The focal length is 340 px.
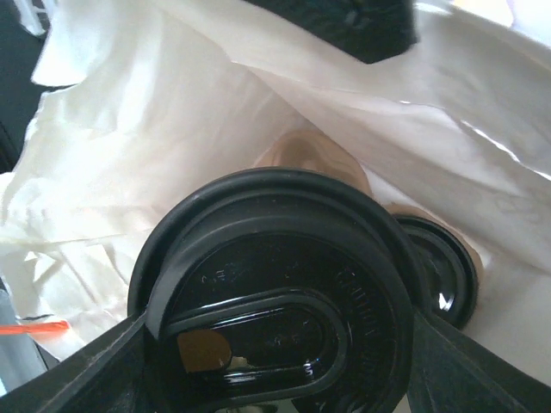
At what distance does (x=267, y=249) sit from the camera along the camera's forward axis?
88 mm

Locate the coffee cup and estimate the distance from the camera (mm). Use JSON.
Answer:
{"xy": [275, 292], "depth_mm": 89}

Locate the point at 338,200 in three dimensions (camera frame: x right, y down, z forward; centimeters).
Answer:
(1.9, -0.2, 9.6)

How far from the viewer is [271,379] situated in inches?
3.72

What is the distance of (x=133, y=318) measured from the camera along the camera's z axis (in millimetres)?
86

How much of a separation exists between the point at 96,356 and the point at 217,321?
3.0cm

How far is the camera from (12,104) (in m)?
0.39

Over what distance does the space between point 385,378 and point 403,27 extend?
9.2cm

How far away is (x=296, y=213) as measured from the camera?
8.5 centimetres

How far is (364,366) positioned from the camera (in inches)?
3.68

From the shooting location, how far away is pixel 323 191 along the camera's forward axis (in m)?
0.10

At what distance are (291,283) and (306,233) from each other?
0.01 m

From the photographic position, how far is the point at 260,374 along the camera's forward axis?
0.10 m

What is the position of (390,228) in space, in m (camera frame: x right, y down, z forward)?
(0.034, 0.006, 0.098)

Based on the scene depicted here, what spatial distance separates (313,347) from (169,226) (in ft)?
0.18
